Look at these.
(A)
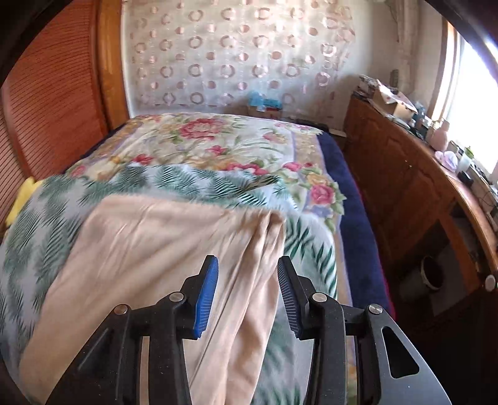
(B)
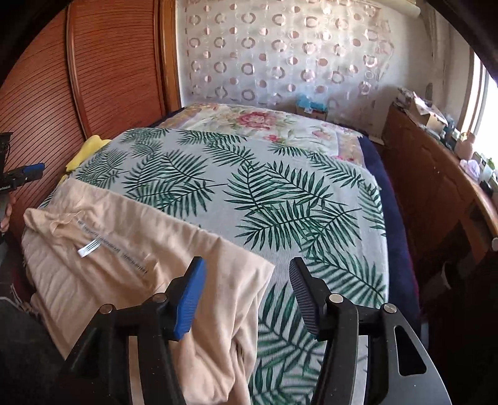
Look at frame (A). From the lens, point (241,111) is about 1.7 metres away.
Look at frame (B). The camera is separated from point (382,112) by 1.5 metres.
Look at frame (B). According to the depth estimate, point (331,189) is 0.4 metres from the camera.
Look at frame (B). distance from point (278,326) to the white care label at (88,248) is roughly 0.3 metres
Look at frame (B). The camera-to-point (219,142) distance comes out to 0.5 metres.
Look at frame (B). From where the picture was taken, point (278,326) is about 0.2 metres away.
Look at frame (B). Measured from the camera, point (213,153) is 0.4 metres away.
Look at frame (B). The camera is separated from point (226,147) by 0.5 metres.
